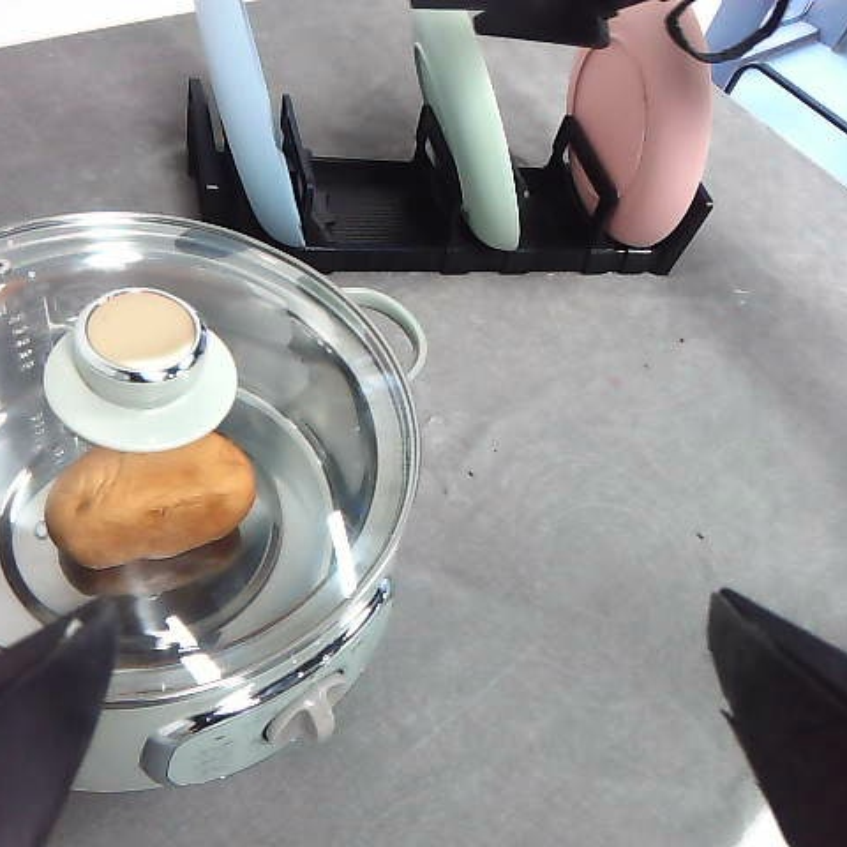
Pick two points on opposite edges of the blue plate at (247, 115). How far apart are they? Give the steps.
Actual size ≈ 3.1 cm
Opposite edges: (224, 130), (273, 117)
Apparent size = sqrt((273 - 224)^2 + (130 - 117)^2) = 51 px
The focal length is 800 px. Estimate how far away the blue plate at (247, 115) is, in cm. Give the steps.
Distance = focal length * actual size / apparent size = 800 * 3.1 / 51 = 48.6 cm
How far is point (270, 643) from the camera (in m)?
0.311
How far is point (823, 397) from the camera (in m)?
0.677
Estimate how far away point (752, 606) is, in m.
0.105
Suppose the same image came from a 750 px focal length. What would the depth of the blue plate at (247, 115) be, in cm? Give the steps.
Distance = focal length * actual size / apparent size = 750 * 3.1 / 51 = 45.6 cm
